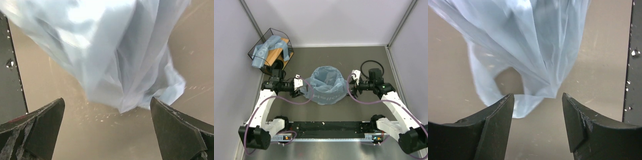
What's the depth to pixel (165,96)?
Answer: Roughly 293 millimeters
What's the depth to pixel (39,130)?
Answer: Roughly 98 millimeters
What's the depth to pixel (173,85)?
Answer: Roughly 293 millimeters
